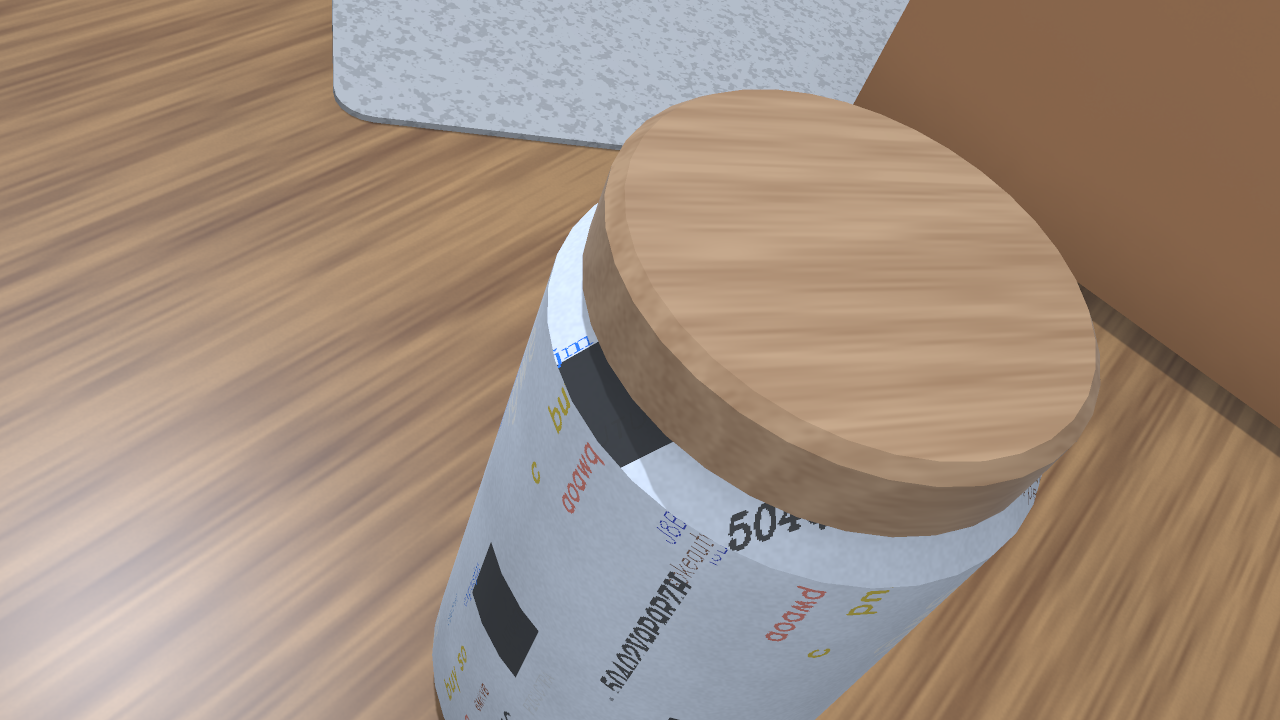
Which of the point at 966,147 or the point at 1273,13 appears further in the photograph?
the point at 966,147

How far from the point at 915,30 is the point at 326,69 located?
19.8 cm

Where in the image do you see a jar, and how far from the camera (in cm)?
(760, 421), 11.5 cm

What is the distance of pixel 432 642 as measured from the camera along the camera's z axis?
0.22 m

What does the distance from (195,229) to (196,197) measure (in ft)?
0.04

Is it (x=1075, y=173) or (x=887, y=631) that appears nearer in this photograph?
(x=887, y=631)

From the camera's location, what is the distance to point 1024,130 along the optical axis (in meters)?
0.36

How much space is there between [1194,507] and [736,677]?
23.2cm

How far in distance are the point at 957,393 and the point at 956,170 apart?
0.04 meters

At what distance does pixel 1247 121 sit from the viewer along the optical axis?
0.32 meters

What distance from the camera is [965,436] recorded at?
12.0 centimetres

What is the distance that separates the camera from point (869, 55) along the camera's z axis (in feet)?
1.42

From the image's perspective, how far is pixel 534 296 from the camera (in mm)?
295

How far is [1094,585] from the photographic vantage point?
0.946 ft

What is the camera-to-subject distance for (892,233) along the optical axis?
14.0cm

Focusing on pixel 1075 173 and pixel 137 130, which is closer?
pixel 137 130

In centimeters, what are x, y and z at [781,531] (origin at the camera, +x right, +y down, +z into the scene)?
(1.7, 2.0, 12.5)

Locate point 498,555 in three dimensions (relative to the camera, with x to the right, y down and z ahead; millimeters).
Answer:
(-22, 31, 166)
